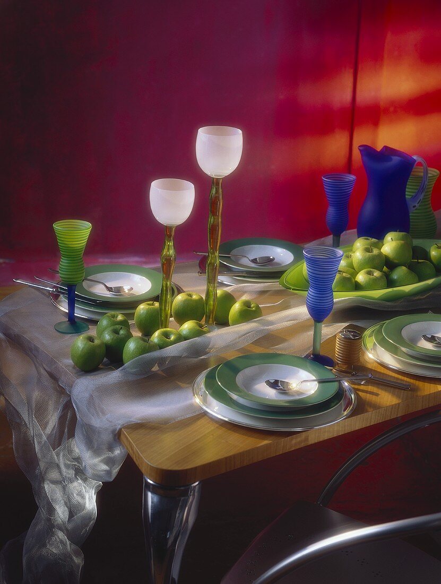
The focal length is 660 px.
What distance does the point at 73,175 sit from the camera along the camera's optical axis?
298 centimetres

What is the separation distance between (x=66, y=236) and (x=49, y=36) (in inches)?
68.9

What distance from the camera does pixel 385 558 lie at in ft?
3.79

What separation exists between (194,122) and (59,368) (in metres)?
2.13

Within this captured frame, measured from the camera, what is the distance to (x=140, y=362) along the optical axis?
46.4 inches

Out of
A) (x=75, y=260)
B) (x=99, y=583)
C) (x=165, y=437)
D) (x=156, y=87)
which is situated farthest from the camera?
(x=156, y=87)

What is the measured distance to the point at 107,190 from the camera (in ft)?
10.1

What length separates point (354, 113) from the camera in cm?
341

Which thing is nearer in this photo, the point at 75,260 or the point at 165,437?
the point at 165,437

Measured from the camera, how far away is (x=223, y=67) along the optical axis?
3.11m

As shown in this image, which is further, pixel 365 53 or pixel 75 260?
pixel 365 53

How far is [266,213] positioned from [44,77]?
1.30m

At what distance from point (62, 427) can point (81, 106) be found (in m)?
1.97

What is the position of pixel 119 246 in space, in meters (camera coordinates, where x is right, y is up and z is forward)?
(-0.49, 0.22, 3.20)

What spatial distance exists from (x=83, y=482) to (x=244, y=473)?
1072mm

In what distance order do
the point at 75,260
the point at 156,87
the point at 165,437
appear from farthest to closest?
the point at 156,87 > the point at 75,260 > the point at 165,437

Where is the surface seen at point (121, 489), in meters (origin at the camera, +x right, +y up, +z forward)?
(-0.32, -0.63, 2.11)

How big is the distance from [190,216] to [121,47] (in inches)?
34.8

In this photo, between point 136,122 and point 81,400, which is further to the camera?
point 136,122

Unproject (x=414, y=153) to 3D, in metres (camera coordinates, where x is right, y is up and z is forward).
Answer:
(0.90, 0.64, 3.06)

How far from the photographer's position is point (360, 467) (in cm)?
232

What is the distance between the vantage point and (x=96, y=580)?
5.74ft

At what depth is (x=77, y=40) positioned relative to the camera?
278 cm
